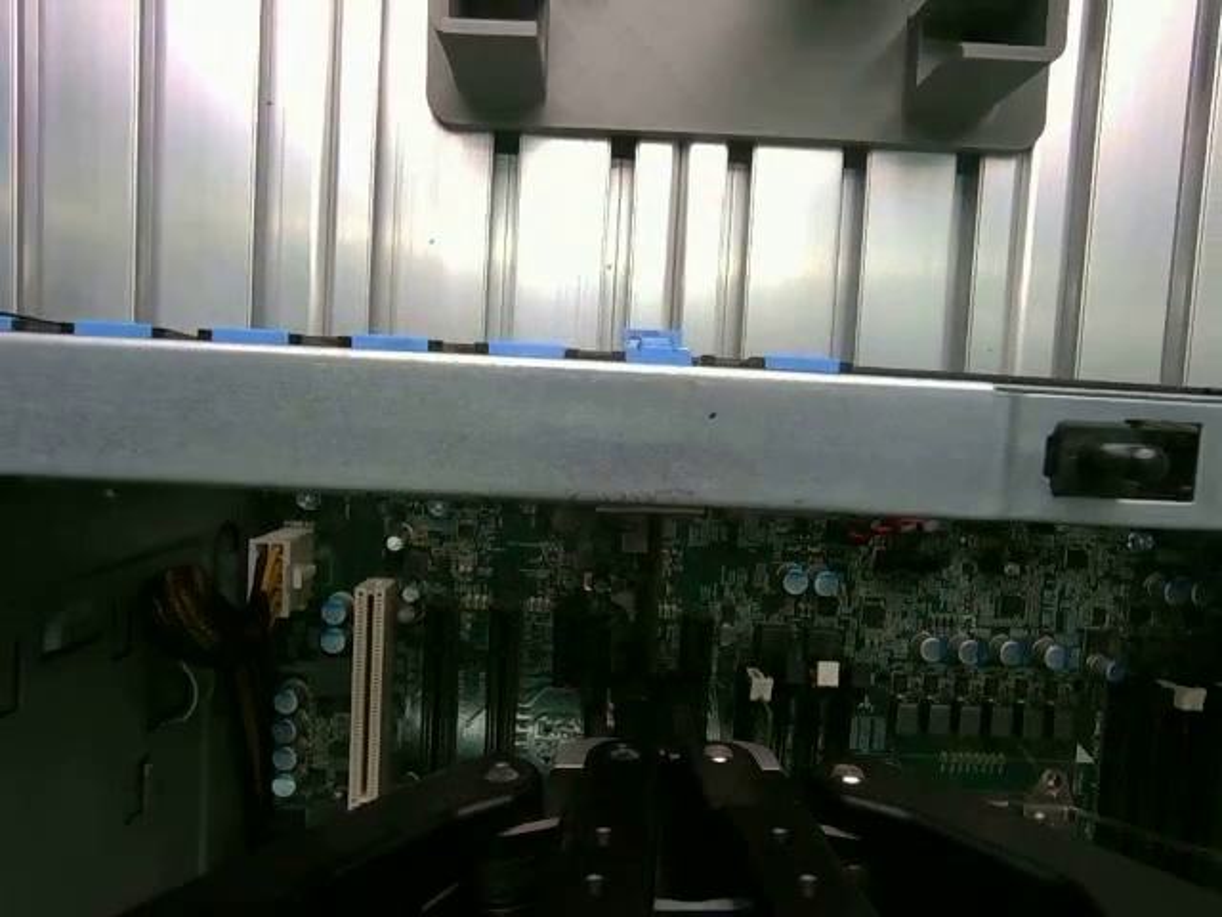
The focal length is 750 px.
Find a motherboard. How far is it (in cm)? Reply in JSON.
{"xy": [957, 650], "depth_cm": 24.2}
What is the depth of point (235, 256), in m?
0.253
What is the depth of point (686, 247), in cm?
25.7
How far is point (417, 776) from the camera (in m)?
0.244
